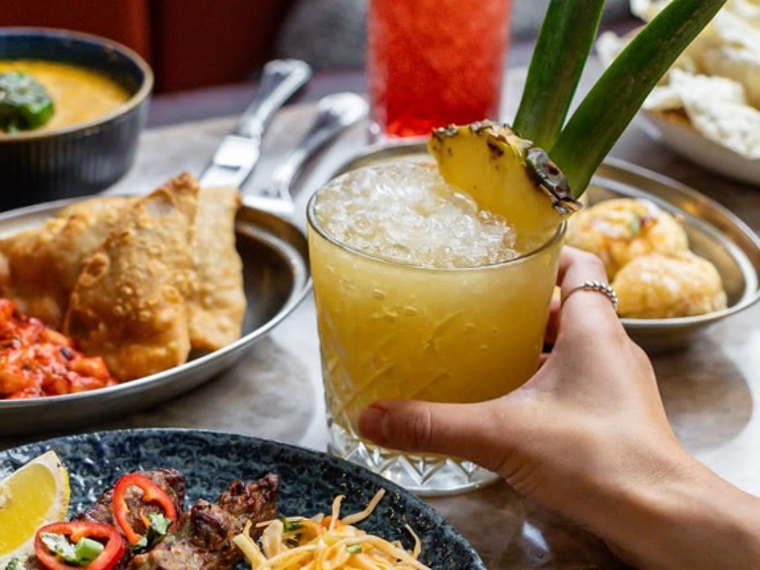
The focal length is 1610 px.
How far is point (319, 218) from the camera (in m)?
0.579
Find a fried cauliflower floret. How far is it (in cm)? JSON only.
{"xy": [669, 286], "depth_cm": 67.1}
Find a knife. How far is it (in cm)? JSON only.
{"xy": [255, 124], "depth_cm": 83.6}
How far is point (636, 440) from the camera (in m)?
0.548
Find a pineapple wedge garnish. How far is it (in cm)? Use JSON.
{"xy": [506, 177], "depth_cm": 55.5}
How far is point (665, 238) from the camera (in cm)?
71.3
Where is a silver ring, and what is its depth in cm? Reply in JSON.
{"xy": [597, 289], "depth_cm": 60.3}
